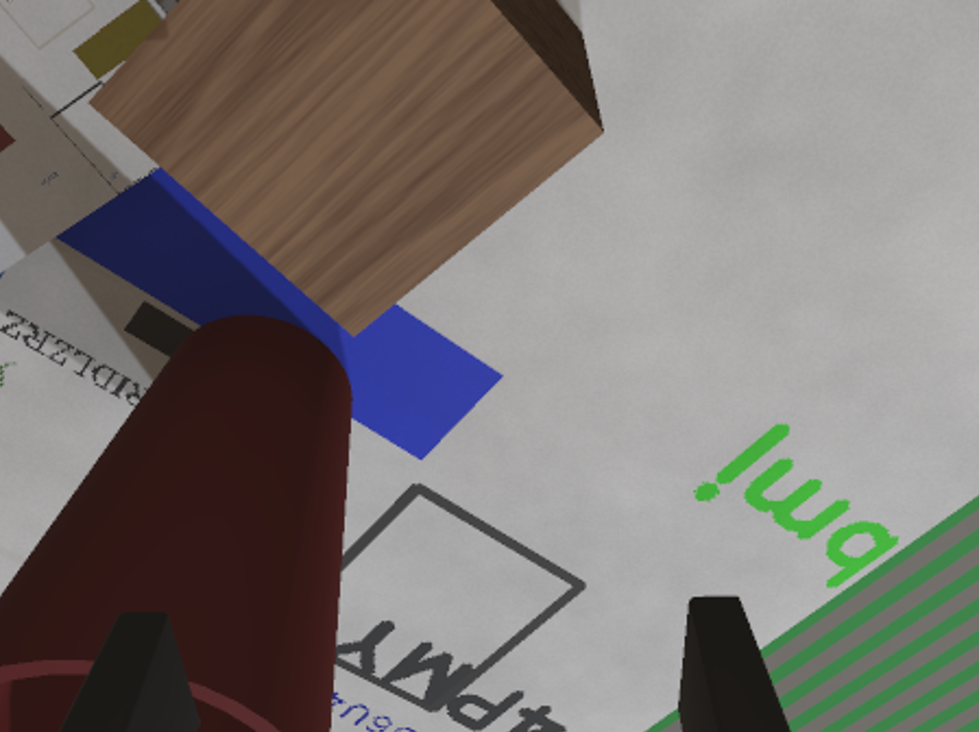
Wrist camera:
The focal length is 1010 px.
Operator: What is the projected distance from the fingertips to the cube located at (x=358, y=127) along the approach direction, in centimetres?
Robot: 7.2 centimetres.
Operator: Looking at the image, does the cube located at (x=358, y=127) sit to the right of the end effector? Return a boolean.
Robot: False
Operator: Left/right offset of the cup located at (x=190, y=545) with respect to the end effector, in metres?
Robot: Left 0.043 metres.
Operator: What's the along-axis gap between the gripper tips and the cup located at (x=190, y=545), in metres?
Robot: 0.044 metres.
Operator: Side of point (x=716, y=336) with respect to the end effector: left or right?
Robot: Right.
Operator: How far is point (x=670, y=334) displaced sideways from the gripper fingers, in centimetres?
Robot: Right 5.0 centimetres.
